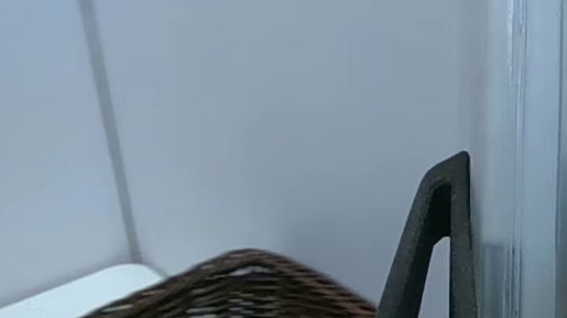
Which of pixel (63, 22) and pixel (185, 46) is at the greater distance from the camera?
pixel (63, 22)
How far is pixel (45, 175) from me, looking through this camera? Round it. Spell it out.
sixty-seven centimetres
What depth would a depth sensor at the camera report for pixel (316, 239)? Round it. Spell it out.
forty-eight centimetres
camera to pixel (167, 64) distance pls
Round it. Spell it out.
fifty-eight centimetres
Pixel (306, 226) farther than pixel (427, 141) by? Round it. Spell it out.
eleven centimetres
